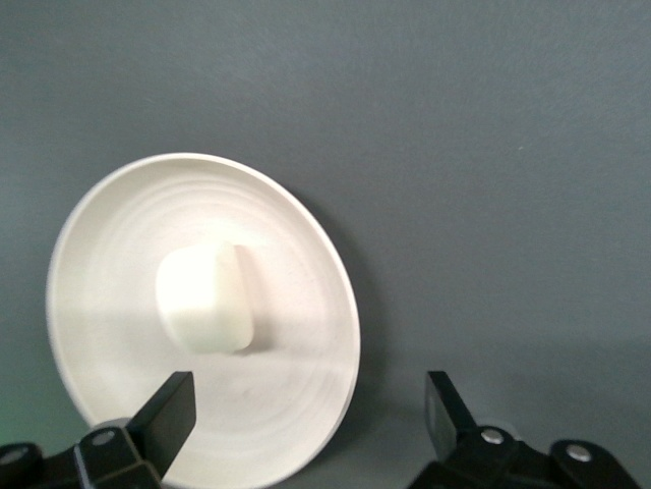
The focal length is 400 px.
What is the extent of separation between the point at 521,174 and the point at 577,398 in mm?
125

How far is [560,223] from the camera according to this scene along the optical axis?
205mm

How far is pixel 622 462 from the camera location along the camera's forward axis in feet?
0.685

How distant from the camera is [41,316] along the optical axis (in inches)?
11.21

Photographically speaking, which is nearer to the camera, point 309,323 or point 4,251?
point 309,323

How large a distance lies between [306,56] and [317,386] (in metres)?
0.188

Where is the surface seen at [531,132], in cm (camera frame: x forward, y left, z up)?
(20.3, -10.6, 5.9)

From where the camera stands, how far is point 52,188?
27.1 cm

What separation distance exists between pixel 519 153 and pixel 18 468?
0.759 feet

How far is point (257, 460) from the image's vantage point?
0.758 ft

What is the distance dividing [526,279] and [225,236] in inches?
6.81

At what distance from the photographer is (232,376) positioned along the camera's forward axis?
246mm

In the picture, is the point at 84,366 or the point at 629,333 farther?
the point at 84,366

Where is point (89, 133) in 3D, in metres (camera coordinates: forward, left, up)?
(0.260, 0.159, 0.075)

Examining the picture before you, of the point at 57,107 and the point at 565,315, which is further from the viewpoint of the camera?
the point at 57,107

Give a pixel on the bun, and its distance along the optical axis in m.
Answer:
[203,299], 0.204 m

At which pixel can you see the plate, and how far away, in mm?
[295, 306], 231 mm

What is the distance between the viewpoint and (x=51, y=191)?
271 millimetres

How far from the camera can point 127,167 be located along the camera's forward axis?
224 millimetres
